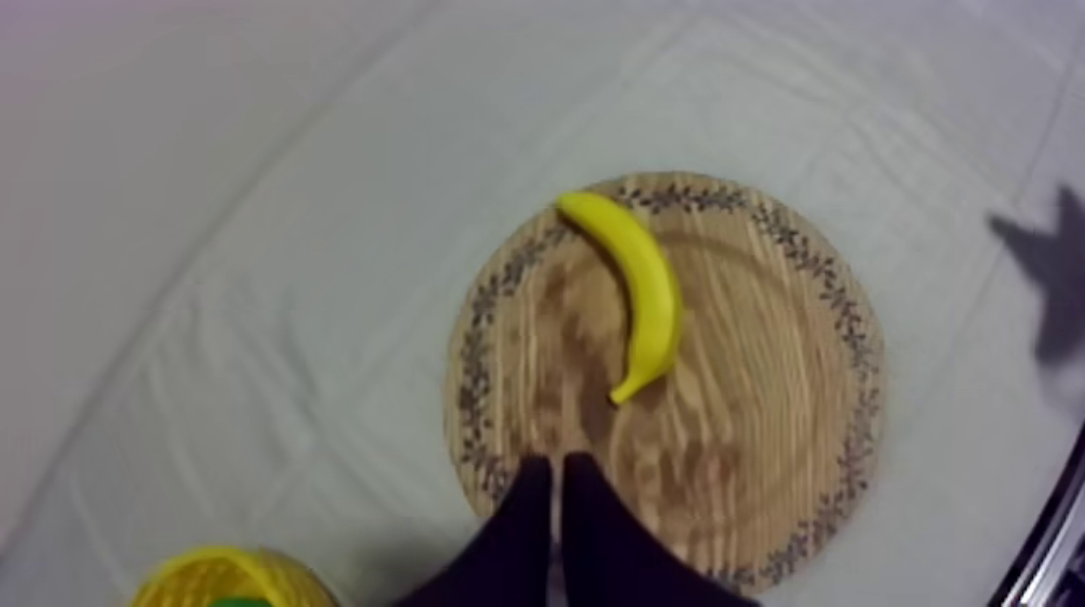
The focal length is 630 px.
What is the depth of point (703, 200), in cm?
47.0
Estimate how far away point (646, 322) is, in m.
0.438
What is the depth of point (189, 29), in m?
0.516
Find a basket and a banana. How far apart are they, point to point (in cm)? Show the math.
Basket: at (220, 572), depth: about 37.6 cm
Banana: at (593, 212), depth: about 47.2 cm
Offset in the image plane: about 37.6 cm
Depth offset = 47.2 - 37.6 = 9.6 cm
Total distance = sqrt(offset in the image plane^2 + depth offset^2) = sqrt(37.6^2 + 9.6^2) = 38.8 cm
